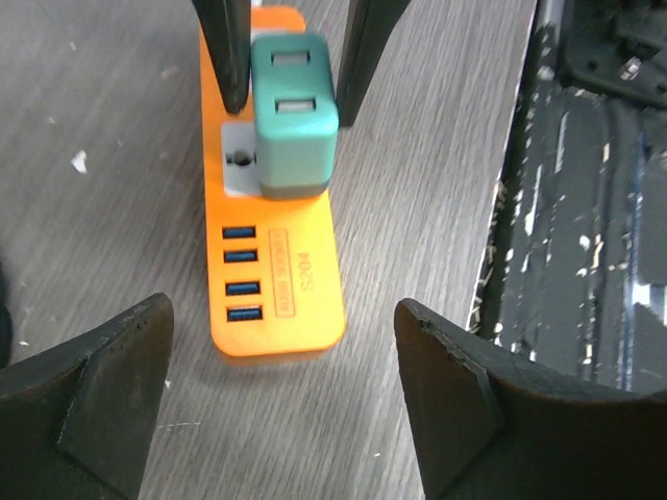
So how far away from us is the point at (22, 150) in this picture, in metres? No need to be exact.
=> 0.19
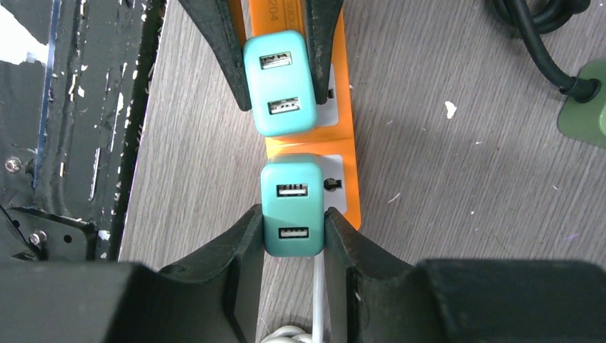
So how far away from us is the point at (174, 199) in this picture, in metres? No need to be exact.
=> 0.22
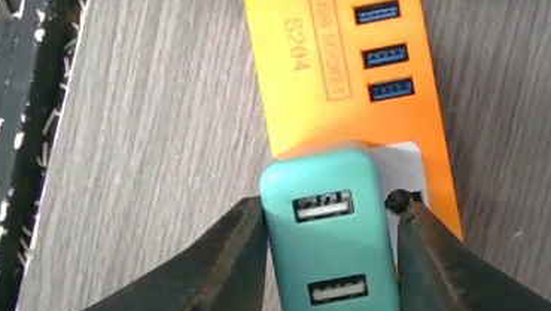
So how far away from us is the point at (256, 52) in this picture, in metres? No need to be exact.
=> 0.18
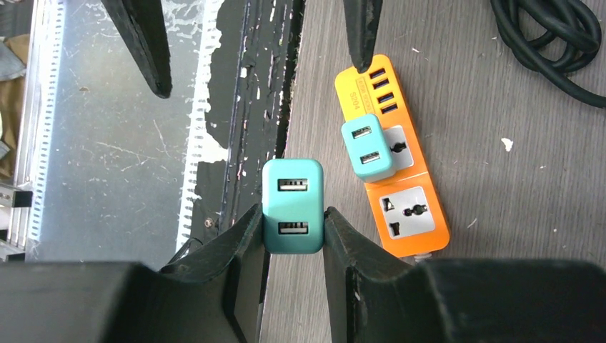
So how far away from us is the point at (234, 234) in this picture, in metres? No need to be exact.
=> 0.10
